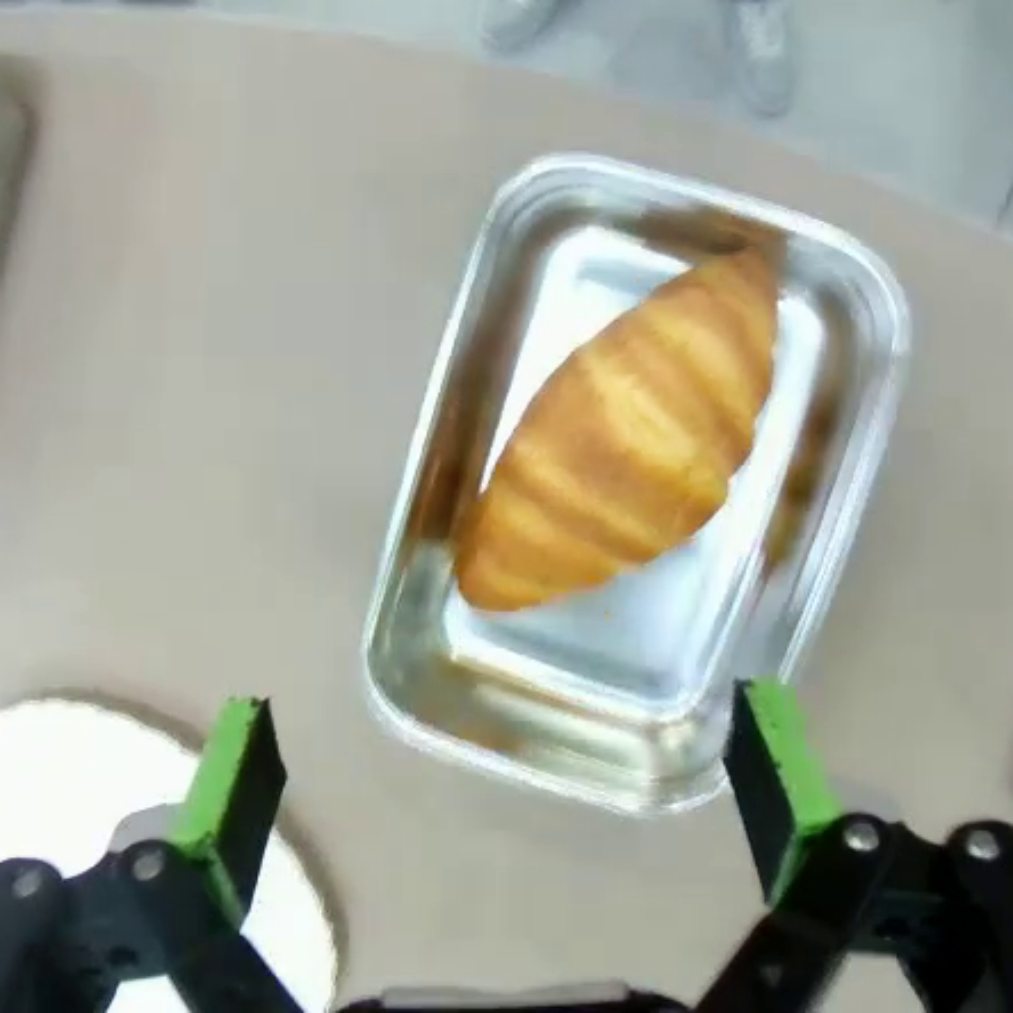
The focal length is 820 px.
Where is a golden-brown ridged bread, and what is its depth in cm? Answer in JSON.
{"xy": [619, 464], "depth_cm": 23.7}
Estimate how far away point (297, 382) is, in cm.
30.1
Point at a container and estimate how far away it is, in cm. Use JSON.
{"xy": [592, 694], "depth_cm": 29.4}
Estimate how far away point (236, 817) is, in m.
0.110
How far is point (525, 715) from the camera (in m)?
0.279
